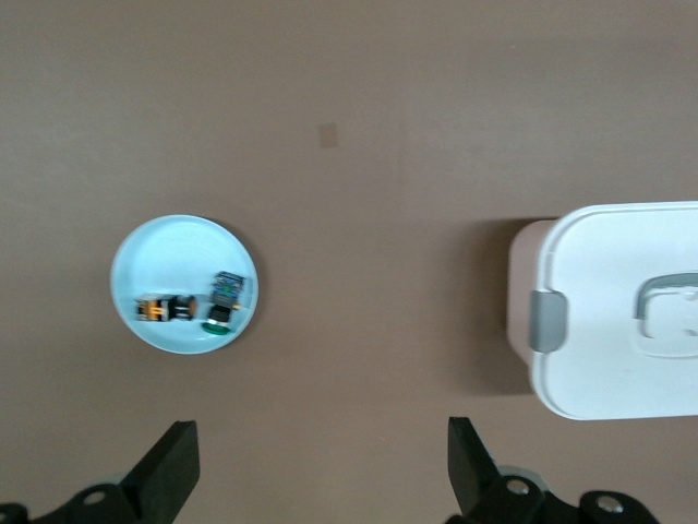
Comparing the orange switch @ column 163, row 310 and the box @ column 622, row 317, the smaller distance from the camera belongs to the box.
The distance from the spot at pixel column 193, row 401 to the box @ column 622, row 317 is 21 inches.
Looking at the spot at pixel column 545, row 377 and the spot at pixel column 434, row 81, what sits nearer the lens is the spot at pixel column 545, row 377.
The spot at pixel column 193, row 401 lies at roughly 23 inches from the camera.
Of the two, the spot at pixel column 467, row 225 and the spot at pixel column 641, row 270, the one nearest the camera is the spot at pixel column 641, row 270.
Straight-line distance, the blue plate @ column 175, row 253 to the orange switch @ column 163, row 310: 3 inches.
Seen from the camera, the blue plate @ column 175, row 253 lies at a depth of 22 inches.
